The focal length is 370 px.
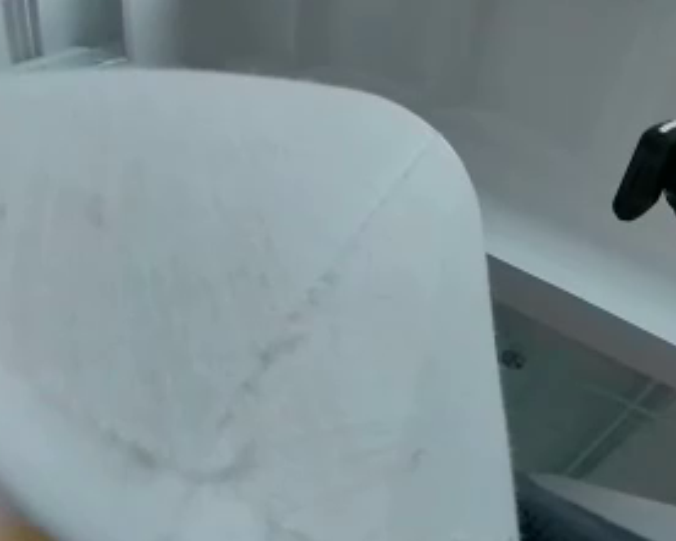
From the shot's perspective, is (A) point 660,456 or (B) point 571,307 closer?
(B) point 571,307

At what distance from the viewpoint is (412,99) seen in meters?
2.695

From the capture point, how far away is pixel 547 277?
1412 mm

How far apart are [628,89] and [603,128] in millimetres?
299

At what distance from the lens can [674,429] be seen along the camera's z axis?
2002mm

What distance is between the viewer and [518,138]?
7.526 ft

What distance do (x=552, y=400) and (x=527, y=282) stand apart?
196.2 centimetres

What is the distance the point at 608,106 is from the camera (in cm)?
176.0

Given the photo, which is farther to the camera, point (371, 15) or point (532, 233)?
point (371, 15)

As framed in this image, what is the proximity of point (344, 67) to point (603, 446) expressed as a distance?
4200mm

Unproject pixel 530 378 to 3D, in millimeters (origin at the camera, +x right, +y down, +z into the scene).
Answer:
(1567, 939, 2762)

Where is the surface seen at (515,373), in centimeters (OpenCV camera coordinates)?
(146.2, 90.3, 284.3)

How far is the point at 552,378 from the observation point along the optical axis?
261.5 centimetres

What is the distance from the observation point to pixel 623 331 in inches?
47.94

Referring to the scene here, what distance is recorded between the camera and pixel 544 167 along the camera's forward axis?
81.97 inches

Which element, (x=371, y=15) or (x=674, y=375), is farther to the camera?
(x=371, y=15)

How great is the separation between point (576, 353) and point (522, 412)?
1.007m

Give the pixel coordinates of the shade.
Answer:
(192,324)
